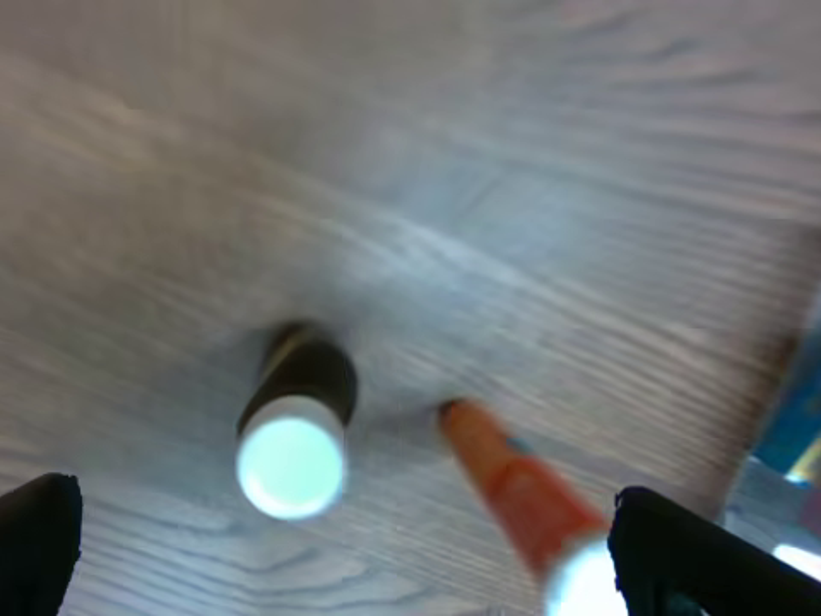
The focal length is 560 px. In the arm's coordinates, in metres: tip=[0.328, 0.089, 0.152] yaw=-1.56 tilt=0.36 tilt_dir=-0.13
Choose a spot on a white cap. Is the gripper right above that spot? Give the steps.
White cap: pixel (291, 456)
Where the gripper would land: (330, 416)
Gap right in the image ~ -0.010 m
Gap up in the image ~ -0.010 m
Image right, in the arm's axes = (cos(yaw), sin(yaw)) = (cos(-1.56), sin(-1.56)) = (0.011, -1.000)
Image up, in the arm's axes = (-sin(yaw), cos(yaw)) = (1.000, 0.011)
Move = gap right * image right + gap up * image up = -0.010 * (0.011, -1.000) + (-0.010) * (1.000, 0.011) = (-0.010, 0.010) m
Target = tip + move = (0.328, 0.089) + (-0.010, 0.010) = (0.318, 0.099) m
Distance to move = sqrt((-0.010)**2 + 0.010**2) = 0.014 m
Lined up (within 0.02 m)? 0.014 < 0.02, so yes
